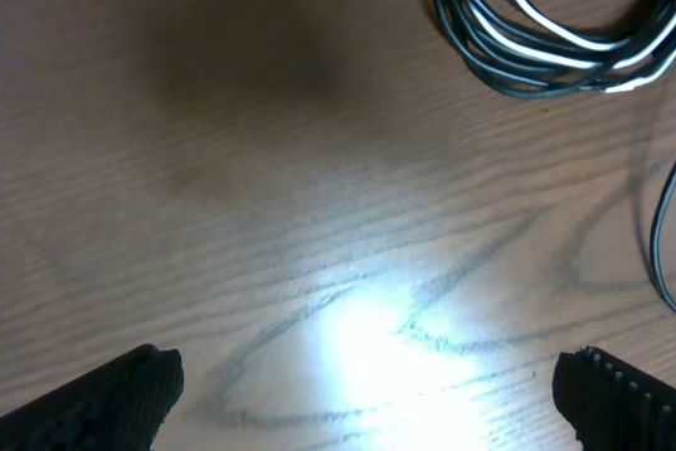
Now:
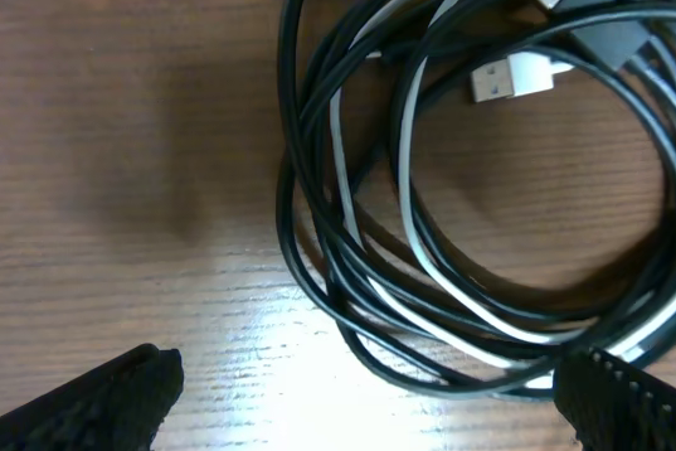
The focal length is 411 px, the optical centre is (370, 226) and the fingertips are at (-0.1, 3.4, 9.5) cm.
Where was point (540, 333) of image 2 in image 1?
[606, 43]
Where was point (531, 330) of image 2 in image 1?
[600, 42]
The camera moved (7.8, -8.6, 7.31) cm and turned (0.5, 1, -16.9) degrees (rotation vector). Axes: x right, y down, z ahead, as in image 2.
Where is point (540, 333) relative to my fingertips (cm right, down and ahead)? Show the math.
In image 1: (606, 43)
Lens distortion: small
Without the rotation = (606, 43) rotated by (-0.5, -1, 16.9) degrees = (638, 123)
Disparity in y = 123 - 333 = -210 px
Pixels from centre = 123 - 226 = -103 px
Depth = (focal length * move down - pixels from centre * move ahead) / disparity = (411 * (-8.6) - (-103) * 7.31) / (-210) = (-3534.6 - (-752.93)) / (-210) = -2781.67 / (-210) = 13.2 cm
Right of the camera = (x - centre x) * depth / focal length = (540 - 370) * 13.2 / 411 = 5.5 cm
Down from the camera = (y - centre y) * depth / focal length = (333 - 226) * 13.2 / 411 = 3.4 cm
From the fingertips = (right, down, depth) - fingertips = (5.5, 3.4, 13.2) - (-0.1, 3.4, 9.5) = (5.6, 0.0, 3.7) cm
Would closing now pinch that exact spot? no
